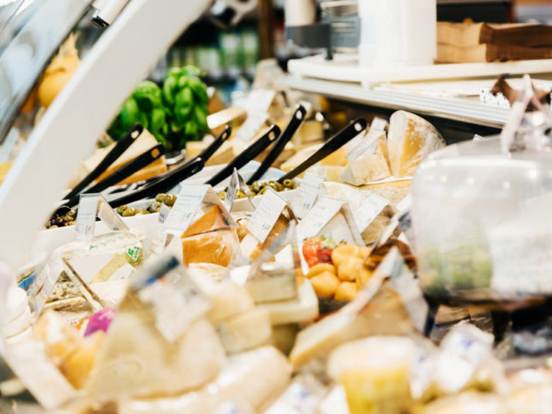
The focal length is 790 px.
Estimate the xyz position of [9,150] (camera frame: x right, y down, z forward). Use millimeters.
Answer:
(-1050, -223, 3100)

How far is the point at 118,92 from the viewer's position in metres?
0.76

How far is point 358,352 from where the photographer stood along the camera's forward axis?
92 cm

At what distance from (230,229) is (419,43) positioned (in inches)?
39.7

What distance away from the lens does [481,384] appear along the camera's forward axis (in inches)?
36.6

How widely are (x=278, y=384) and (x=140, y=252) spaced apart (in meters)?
0.77

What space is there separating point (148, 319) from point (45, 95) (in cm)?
261

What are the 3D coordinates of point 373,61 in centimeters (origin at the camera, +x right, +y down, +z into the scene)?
(29, -44, 236)

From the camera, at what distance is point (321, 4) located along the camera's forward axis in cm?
290

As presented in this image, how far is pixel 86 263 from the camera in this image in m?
1.60

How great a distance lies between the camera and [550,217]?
1.00 meters

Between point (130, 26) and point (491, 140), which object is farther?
point (491, 140)

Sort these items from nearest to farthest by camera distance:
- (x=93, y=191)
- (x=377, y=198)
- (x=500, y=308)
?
(x=500, y=308) < (x=377, y=198) < (x=93, y=191)

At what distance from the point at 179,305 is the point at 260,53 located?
6.02 m

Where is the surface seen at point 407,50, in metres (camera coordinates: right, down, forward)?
(0.38, -0.45, 2.27)

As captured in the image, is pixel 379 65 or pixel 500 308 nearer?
pixel 500 308

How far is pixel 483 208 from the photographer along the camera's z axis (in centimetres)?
104

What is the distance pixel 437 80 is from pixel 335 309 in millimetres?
1379

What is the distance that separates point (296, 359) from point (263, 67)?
271 centimetres

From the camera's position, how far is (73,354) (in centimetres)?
102

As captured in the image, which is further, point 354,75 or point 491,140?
point 354,75

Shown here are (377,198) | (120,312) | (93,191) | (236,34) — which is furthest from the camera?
(236,34)

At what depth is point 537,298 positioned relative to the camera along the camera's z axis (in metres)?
1.02
